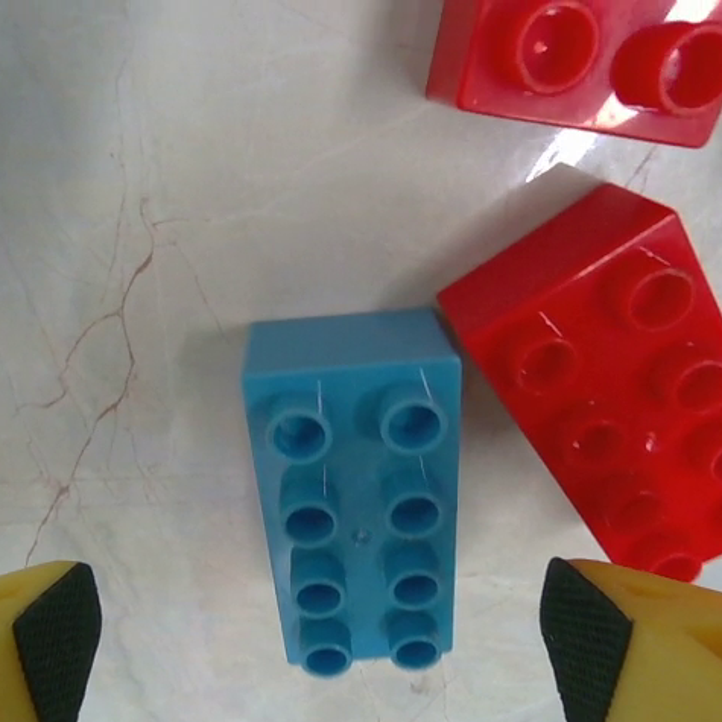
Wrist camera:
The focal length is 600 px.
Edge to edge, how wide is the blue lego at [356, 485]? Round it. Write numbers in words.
Three centimetres

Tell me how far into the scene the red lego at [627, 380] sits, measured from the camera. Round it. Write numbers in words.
Nine centimetres

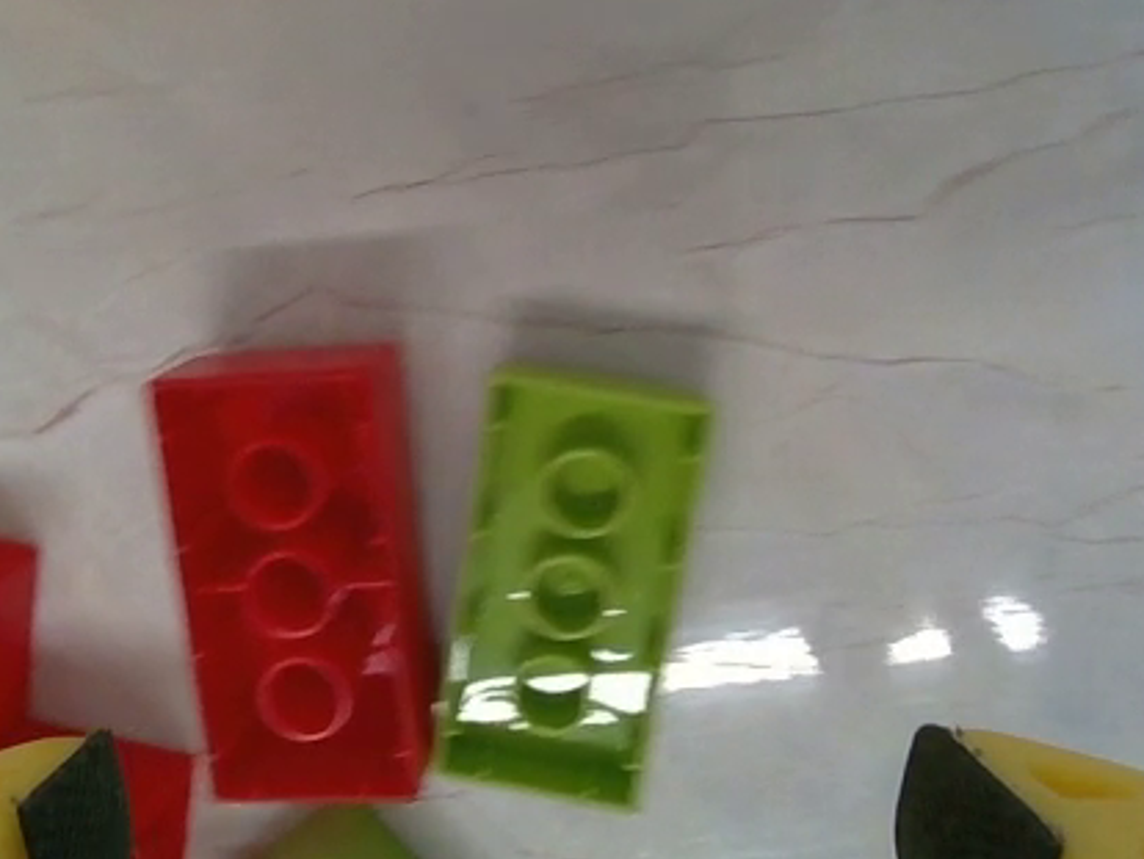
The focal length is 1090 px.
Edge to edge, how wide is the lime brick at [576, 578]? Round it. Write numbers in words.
Three centimetres

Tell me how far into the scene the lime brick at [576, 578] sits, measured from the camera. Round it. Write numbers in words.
Sixteen centimetres

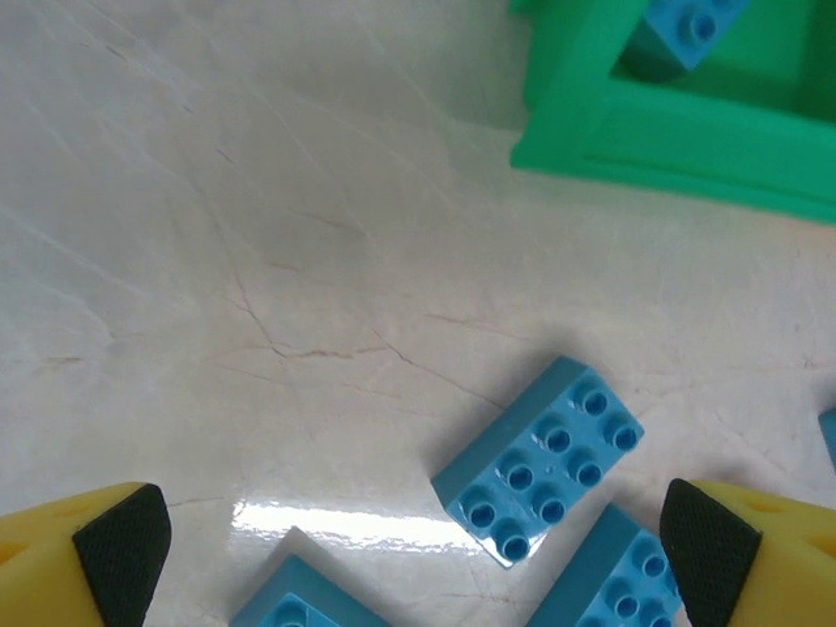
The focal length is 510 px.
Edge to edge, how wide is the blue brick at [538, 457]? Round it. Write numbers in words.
Three centimetres

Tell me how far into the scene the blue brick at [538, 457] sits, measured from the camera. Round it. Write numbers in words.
Sixteen centimetres

